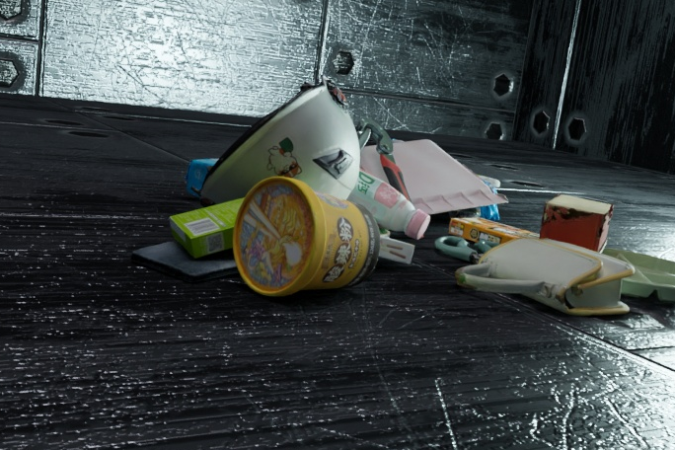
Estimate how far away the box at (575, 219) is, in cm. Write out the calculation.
Endpoints: (543, 213), (609, 229)
True size ≈ 9.5 cm
Size in pixels = √((609 − 543)² + (229 − 213)²) = 68 px
Focal length ≈ 910 px
Distance = focal length × true size ÷ size in pixels = 910 × 9.5 ÷ 68 = 127.1 cm
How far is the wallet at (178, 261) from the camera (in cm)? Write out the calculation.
Endpoints: (131, 252), (236, 271)
True size ≈ 11.5 cm
Size in pixels = √((236 − 131)² + (271 − 252)²) = 107 px
Distance = focal length × true size ÷ size in pixels = 910 × 11.5 ÷ 107 = 97.8 cm
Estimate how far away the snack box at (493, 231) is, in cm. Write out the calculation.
Endpoints: (449, 221), (539, 236)
True size ≈ 13.7 cm
Size in pixels = √((539 − 449)² + (236 − 221)²) = 91 px
Distance = focal length × true size ÷ size in pixels = 910 × 13.7 ÷ 91 = 137.0 cm
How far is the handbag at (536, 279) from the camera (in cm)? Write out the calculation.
Endpoints: (459, 268), (628, 312)
True size ≈ 20.4 cm
Size in pixels = √((628 − 459)² + (312 − 268)²) = 175 px
Distance = focal length × true size ÷ size in pixels = 910 × 20.4 ÷ 175 = 106.1 cm
